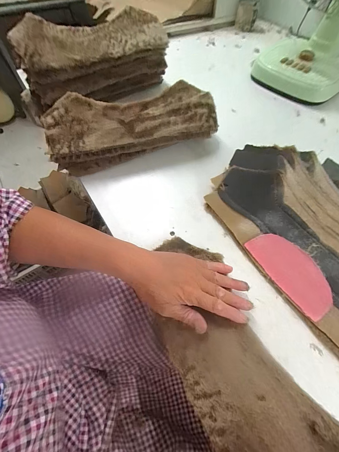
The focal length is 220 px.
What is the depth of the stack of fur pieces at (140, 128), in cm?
46.1
